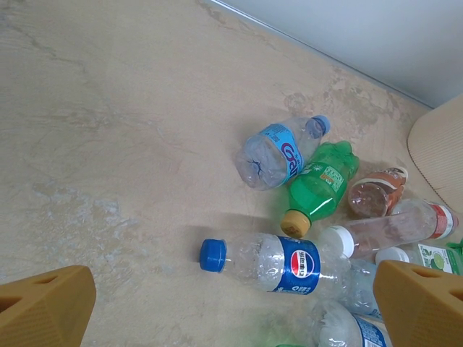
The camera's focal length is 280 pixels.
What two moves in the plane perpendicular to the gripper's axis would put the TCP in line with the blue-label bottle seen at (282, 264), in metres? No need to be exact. Right 0.05 m, then down 0.12 m
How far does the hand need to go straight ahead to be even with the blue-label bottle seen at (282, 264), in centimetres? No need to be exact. Approximately 13 cm
